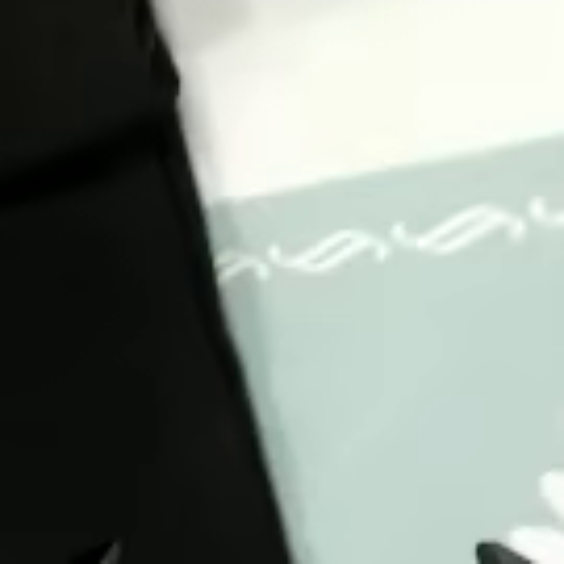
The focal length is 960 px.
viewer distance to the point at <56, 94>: 27 centimetres
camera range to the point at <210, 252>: 28 centimetres
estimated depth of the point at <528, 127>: 24 centimetres
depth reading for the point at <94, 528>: 31 centimetres
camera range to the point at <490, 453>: 26 centimetres
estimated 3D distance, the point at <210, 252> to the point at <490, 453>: 10 centimetres
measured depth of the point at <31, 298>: 29 centimetres
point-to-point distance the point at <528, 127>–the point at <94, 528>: 18 centimetres
